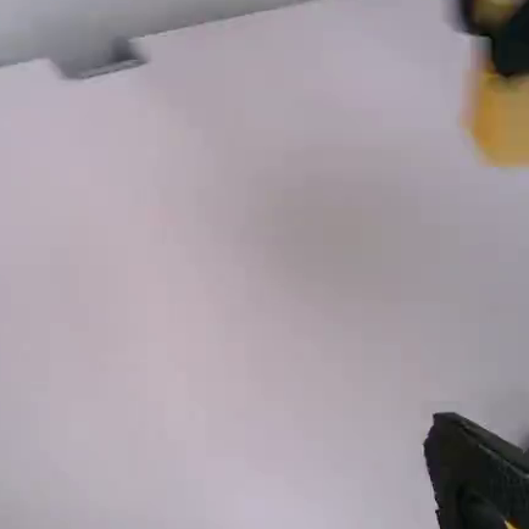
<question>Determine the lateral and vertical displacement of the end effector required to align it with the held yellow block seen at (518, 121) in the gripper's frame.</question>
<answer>10 cm to the right; 5 cm up</answer>
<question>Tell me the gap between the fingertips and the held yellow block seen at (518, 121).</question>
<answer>About 14 cm</answer>
